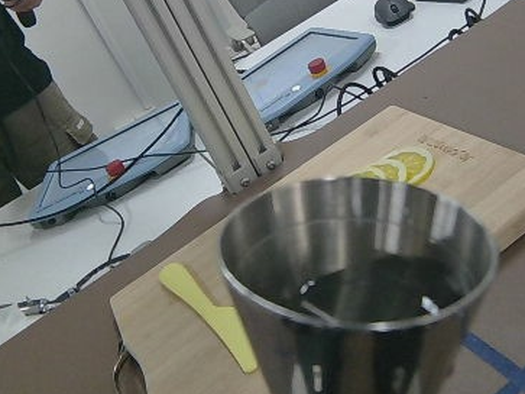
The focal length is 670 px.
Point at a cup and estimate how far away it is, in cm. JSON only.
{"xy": [357, 277], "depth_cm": 22.0}
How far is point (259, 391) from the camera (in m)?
0.465
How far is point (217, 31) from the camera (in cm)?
66.0
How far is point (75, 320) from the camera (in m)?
0.674
